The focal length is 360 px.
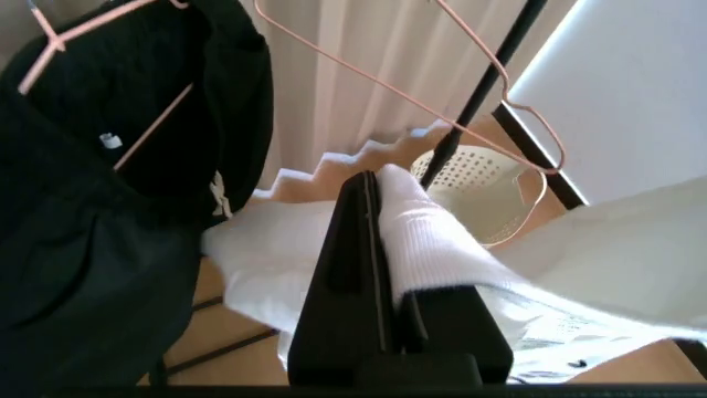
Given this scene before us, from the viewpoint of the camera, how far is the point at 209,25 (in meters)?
0.38

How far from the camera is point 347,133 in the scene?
1.41m

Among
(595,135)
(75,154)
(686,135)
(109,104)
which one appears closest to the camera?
(75,154)

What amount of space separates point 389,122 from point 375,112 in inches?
5.02

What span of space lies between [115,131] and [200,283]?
102.2cm

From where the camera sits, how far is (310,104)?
3.657 feet

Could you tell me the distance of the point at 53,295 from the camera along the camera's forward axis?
31.4 cm

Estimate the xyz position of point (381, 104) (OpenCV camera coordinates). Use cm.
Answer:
(11.2, -34.5, 133.3)

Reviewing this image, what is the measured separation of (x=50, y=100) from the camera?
11.00 inches

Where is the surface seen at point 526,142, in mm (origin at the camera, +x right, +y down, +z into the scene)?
(812, -262, 1676)

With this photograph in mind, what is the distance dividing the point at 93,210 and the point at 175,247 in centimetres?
14.7

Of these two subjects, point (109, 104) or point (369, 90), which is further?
point (369, 90)

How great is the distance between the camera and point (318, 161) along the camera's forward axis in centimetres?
146.3

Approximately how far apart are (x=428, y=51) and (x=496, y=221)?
0.65 m

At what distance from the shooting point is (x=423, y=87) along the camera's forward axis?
1.36m

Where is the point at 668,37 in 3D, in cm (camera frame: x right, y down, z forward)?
(96.0, -48.7, 109.0)

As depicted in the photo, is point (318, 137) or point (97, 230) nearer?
point (97, 230)

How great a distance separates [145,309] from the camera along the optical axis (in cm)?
46.5

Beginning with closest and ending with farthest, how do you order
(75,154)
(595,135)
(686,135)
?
(75,154) < (686,135) < (595,135)

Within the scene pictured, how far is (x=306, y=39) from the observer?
2.955 feet

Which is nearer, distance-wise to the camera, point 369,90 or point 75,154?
point 75,154

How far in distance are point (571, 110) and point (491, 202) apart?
50.8cm

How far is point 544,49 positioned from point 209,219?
4.930 ft
